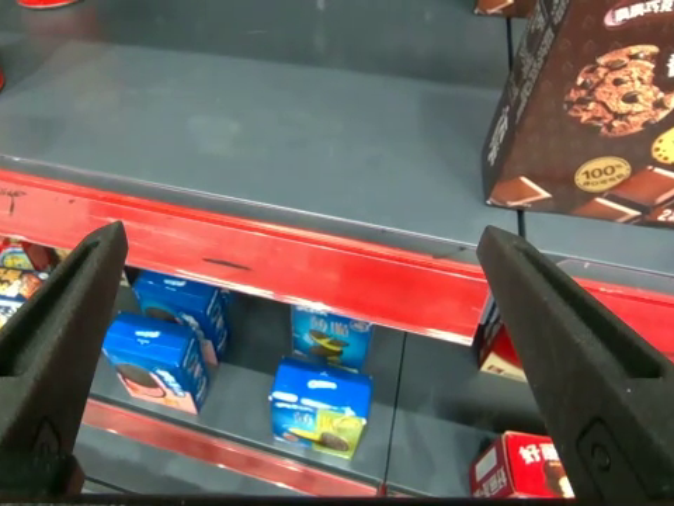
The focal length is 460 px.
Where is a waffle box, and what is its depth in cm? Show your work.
Position in the image: (320, 398)
Endpoints: (270, 395), (365, 419)
Apparent size = √((365 − 270)² + (419 − 395)²) = 98 px
Actual size ≈ 9.4 cm
Distance = focal length × actual size / apparent size = 460 × 9.4 / 98 = 44.1 cm
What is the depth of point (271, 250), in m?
0.234
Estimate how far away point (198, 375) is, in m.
0.553
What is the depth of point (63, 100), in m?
0.304
